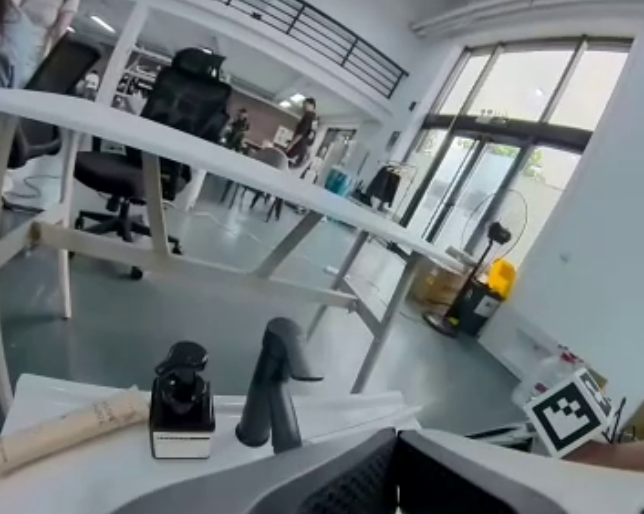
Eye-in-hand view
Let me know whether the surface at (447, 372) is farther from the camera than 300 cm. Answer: nope
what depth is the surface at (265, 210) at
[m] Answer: 3.464 m
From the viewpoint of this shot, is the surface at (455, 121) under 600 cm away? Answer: yep
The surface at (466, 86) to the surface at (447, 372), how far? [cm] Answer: 485.1 cm
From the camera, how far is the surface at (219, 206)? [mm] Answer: 2916 mm
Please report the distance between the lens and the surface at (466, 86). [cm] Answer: 410.6 cm
